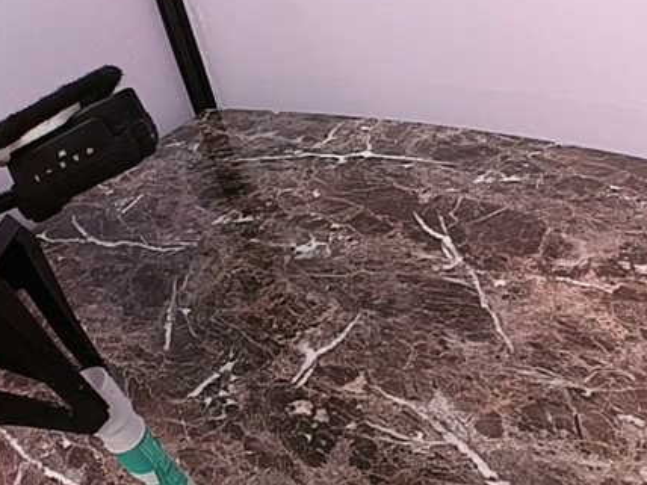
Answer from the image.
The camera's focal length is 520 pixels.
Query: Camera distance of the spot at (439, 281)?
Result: 14.2 in
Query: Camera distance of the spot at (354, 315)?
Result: 13.9 in
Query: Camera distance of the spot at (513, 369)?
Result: 11.2 in
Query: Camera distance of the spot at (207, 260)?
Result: 17.6 in
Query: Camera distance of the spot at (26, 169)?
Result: 5.8 in
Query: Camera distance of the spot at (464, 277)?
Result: 14.1 in
